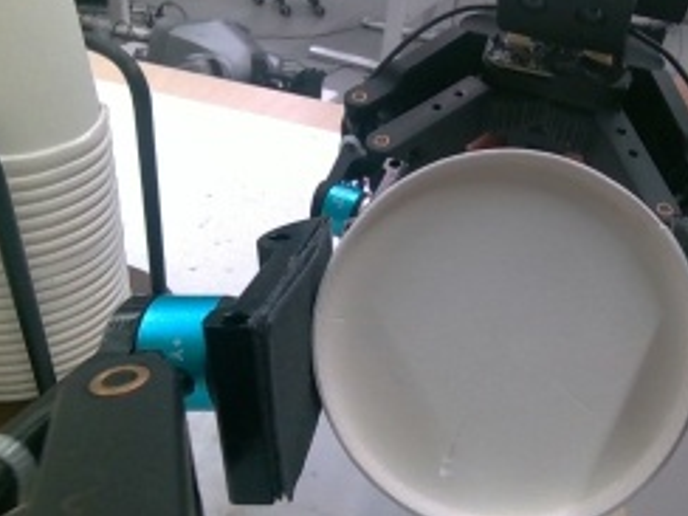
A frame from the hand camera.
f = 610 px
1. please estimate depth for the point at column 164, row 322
Roughly 3.5in.
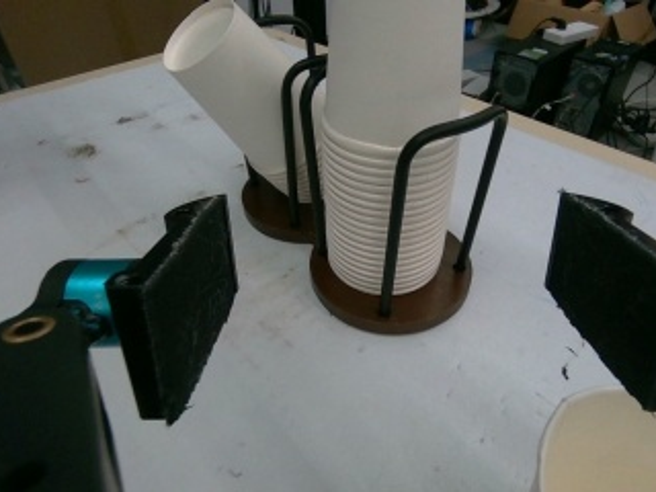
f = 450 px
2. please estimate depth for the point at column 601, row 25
Roughly 78.0in.
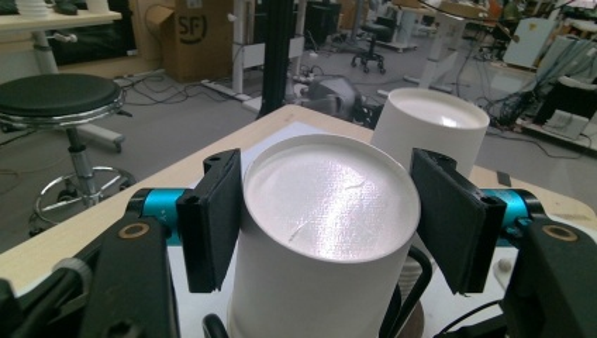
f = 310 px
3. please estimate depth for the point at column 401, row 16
Roughly 152.6in.
